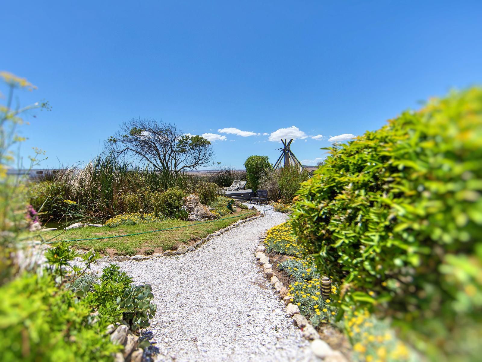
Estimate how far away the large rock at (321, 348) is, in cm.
144.4
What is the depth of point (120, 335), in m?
1.84
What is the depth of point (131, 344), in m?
1.96
